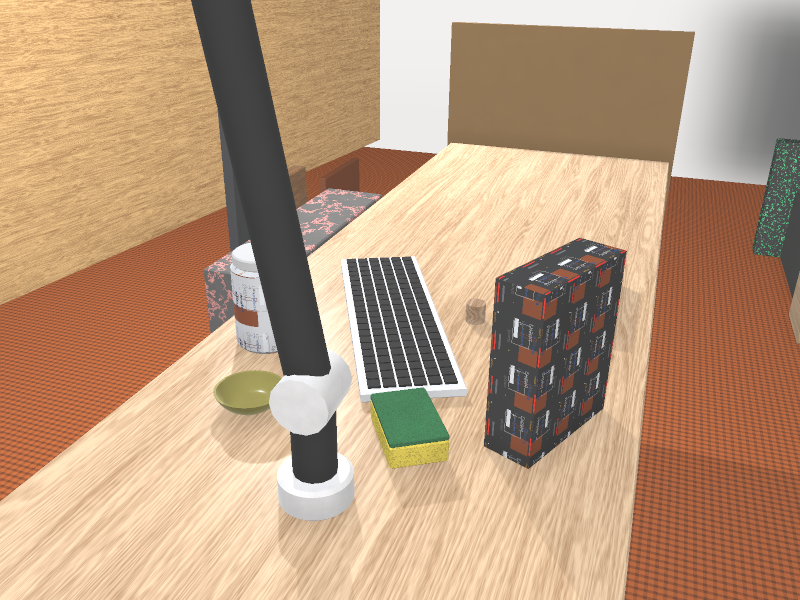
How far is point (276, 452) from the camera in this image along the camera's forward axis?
2.672 feet

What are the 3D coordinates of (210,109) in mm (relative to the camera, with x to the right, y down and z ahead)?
(-1042, -1047, 4119)

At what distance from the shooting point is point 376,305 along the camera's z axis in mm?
1115

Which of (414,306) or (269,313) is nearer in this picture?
(269,313)

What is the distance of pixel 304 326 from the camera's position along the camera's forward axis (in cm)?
65.0

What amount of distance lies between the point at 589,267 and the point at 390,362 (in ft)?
1.003

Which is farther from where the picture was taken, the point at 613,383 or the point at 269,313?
the point at 613,383

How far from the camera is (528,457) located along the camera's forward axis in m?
0.786

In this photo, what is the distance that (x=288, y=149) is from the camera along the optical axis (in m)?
4.870

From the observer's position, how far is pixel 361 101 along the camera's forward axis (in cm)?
560.8

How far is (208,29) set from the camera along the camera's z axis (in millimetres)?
557

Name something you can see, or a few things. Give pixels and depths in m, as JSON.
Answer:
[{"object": "bowl", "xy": [246, 391], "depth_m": 0.915}, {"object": "cylinder", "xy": [475, 311], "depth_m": 1.087}]

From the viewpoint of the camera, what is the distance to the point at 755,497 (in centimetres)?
210.2

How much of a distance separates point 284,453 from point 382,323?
0.996 ft

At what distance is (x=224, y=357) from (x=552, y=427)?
448 millimetres

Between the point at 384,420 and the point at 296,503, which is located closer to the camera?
the point at 296,503

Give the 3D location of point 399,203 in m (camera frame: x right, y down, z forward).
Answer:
(-0.001, -0.208, 1.616)

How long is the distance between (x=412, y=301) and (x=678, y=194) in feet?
13.291
